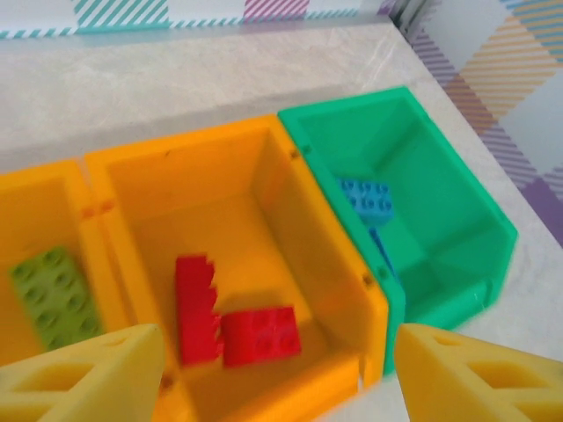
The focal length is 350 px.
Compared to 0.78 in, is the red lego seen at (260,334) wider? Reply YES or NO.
YES

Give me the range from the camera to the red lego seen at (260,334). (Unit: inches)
8.5 in

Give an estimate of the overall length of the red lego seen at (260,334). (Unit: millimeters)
46 mm

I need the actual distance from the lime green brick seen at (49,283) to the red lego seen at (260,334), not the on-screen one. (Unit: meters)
0.128 m

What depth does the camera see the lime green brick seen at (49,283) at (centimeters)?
19.9 cm

